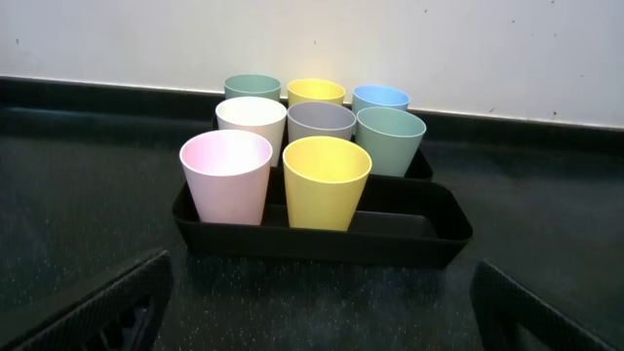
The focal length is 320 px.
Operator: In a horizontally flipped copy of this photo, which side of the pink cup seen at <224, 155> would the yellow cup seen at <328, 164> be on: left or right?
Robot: left
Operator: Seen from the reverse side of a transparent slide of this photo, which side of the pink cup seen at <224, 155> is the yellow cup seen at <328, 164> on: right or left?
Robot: left
